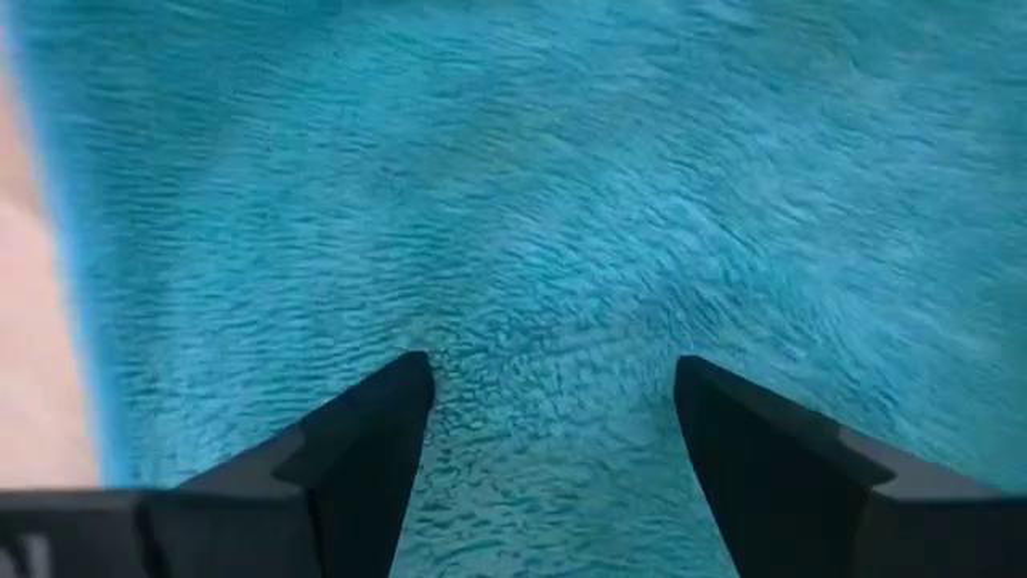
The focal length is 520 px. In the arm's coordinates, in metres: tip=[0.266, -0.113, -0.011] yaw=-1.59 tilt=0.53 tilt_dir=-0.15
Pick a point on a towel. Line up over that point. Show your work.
Towel: at (575, 190)
Spot straight below the gripper: (565, 380)
Gap right in the picture ≈ 0.002 m
Gap up in the picture ≈ 0.040 m
Picture right, in the arm's axes = (cos(yaw), sin(yaw)) = (cos(-1.59), sin(-1.59)) = (-0.019, -1.000)
Picture up, in the arm's axes = (-sin(yaw), cos(yaw)) = (1.000, -0.019)
Move = gap right * picture right + gap up * picture up = 0.002 * (-0.019, -1.000) + 0.040 * (1.000, -0.019) = (0.040, -0.003) m
Target = tip + move = (0.266, -0.113) + (0.040, -0.003) = (0.306, -0.116) m
Length of the move = sqrt(0.040^2 + (-0.003)^2) = 0.040 m
Lined up already (within 0.02 m)? 0.040 >= 0.02, so no
